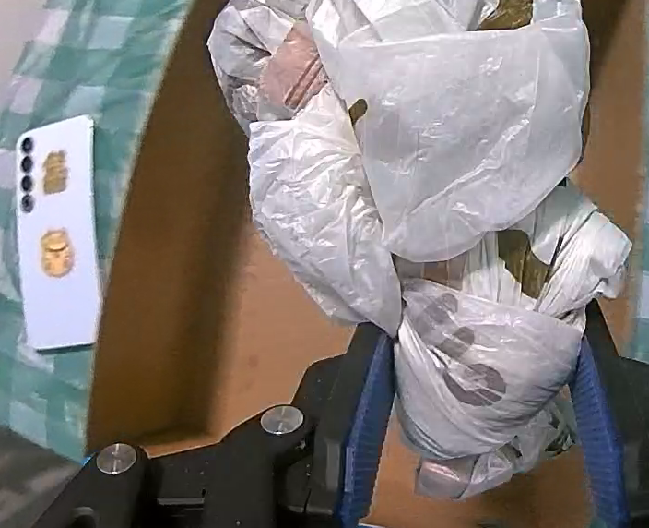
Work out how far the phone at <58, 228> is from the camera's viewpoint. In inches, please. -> 14.9 inches
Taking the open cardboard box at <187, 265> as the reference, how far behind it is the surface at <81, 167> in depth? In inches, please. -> 2.0 inches
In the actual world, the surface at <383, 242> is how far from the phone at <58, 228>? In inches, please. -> 13.7 inches
